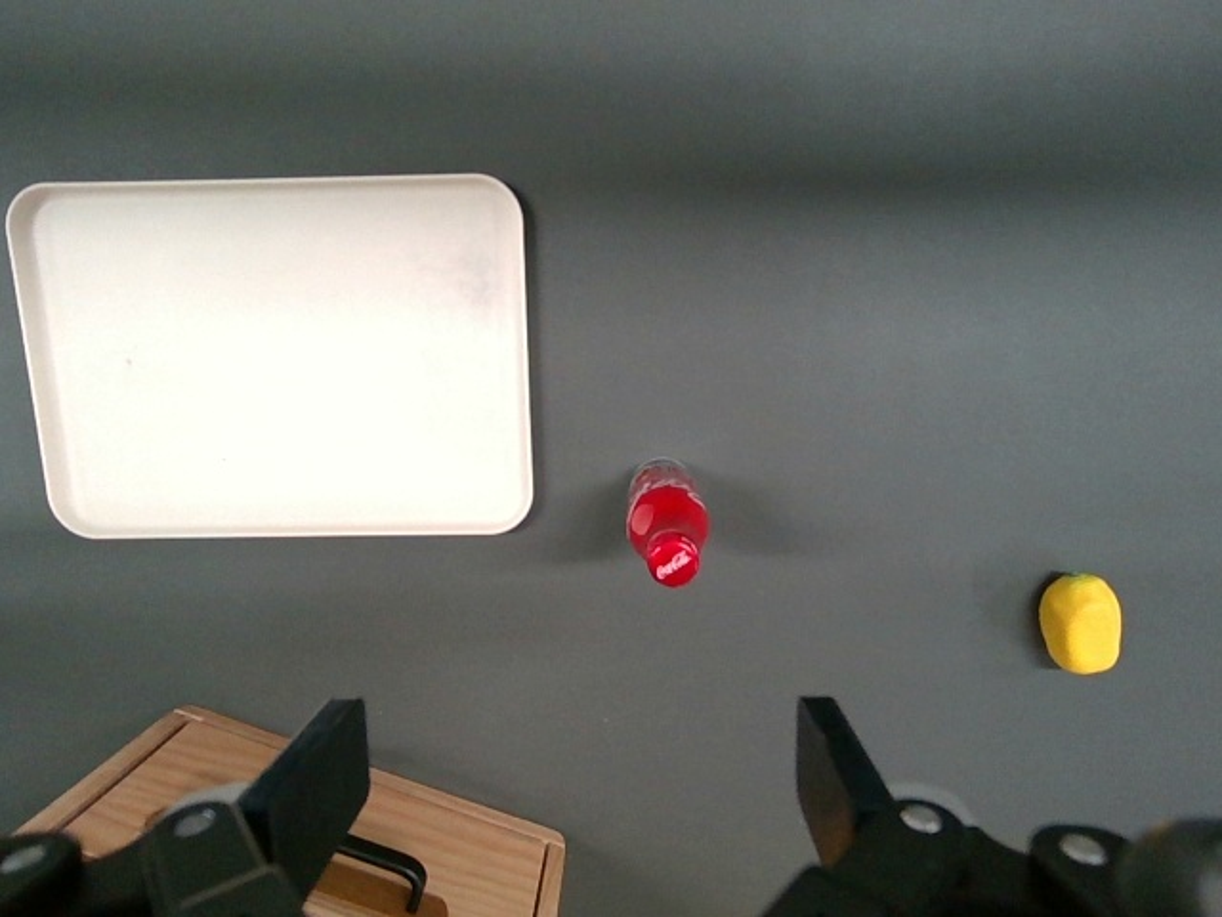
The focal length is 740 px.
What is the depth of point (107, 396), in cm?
56.1
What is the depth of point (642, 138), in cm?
52.9
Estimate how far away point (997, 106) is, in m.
0.53
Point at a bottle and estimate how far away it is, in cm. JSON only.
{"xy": [669, 516], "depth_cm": 43.5}
